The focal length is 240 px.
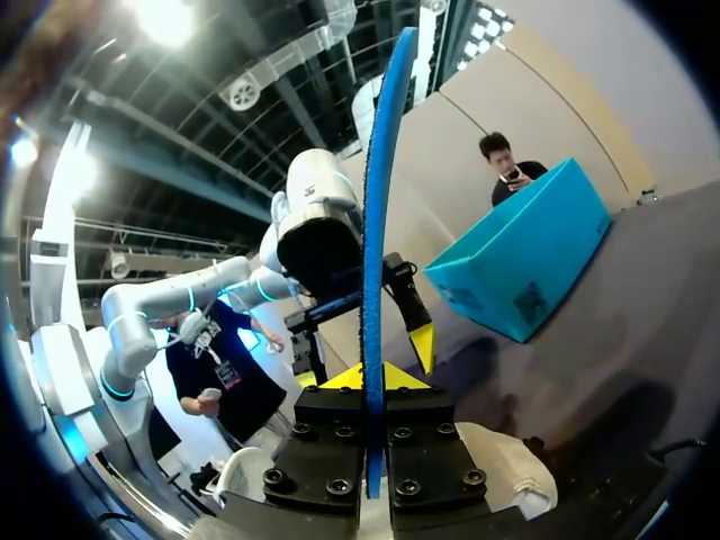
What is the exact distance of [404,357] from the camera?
1.911 ft

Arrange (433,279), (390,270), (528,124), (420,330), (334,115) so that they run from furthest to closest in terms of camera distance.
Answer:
(334,115)
(528,124)
(433,279)
(390,270)
(420,330)

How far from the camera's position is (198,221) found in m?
4.53

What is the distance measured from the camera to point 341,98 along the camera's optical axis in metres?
4.12

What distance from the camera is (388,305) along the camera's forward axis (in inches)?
63.02

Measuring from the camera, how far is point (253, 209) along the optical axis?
18.175 feet

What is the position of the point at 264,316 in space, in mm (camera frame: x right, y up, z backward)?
(-988, -356, -1927)

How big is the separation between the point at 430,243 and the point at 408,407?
1.74 meters

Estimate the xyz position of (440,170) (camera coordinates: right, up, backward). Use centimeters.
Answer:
(50.4, 83.2, -167.8)

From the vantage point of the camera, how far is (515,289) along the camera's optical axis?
0.865ft

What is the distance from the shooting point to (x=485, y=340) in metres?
0.36

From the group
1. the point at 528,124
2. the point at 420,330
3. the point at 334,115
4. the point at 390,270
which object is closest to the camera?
the point at 420,330

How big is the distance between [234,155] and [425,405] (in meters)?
5.55

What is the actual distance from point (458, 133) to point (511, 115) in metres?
0.50

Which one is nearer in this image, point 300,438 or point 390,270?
point 300,438

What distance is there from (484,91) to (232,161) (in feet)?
16.06

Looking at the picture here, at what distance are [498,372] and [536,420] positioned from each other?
110mm

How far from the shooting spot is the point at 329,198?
0.25 m

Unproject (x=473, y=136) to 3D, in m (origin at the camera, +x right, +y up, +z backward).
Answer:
(0.765, 1.105, -1.522)

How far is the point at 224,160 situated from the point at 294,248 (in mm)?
5385

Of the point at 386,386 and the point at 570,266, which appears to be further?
the point at 570,266

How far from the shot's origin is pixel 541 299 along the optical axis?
0.859ft
